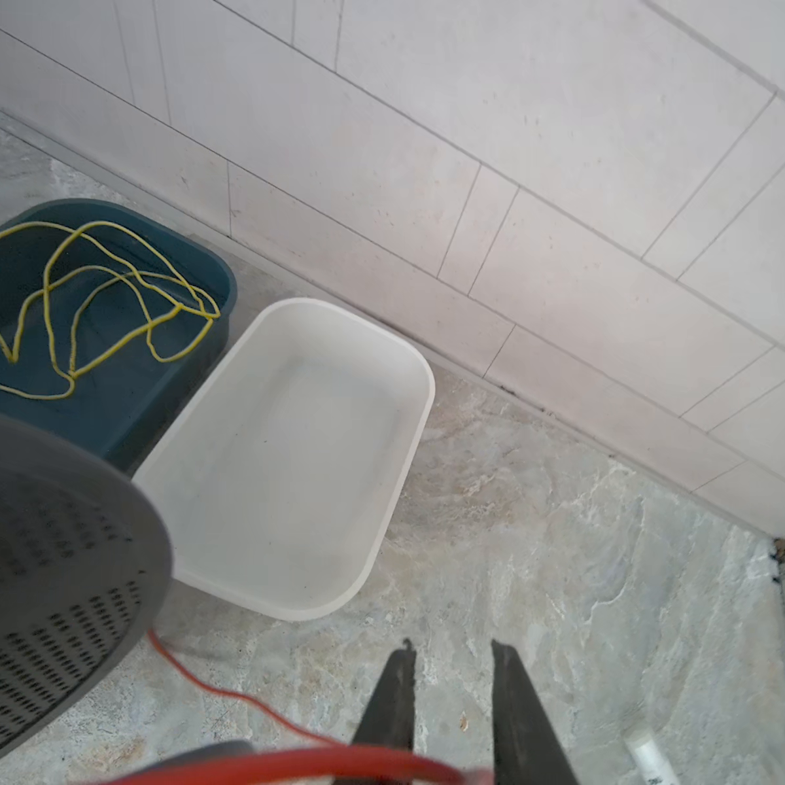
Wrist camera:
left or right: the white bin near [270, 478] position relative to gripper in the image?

Left

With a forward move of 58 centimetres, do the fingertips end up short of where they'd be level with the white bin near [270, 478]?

No

